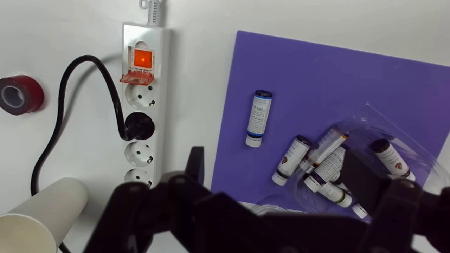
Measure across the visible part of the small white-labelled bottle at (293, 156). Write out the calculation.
Physical size ≈ 8.1 cm
Edge pixels: (277, 183), (305, 137)
Apparent size = √((305 - 277)² + (183 - 137)²) = 54 px
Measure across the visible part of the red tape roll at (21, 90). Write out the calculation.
Physical size ≈ 5.3 cm
Edge pixels: (22, 75), (22, 114)
Apparent size = 114 - 75 = 39 px
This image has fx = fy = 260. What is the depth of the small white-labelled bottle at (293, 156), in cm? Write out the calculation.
Distance = focal length · physical size / apparent size = 260 · 8.1 / 54 = 39.0 cm
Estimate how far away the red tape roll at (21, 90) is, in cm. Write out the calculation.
Distance = focal length · physical size / apparent size = 260 · 5.3 / 39 = 35.3 cm
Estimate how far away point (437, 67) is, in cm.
34.4
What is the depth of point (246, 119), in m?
0.373
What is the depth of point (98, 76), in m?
0.358
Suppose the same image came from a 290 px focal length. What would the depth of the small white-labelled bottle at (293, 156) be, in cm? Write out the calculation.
Distance = focal length · physical size / apparent size = 290 · 8.1 / 54 = 43.5 cm
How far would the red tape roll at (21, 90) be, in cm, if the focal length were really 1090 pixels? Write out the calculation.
Distance = focal length · physical size / apparent size = 1090 · 5.3 / 39 = 148.1 cm
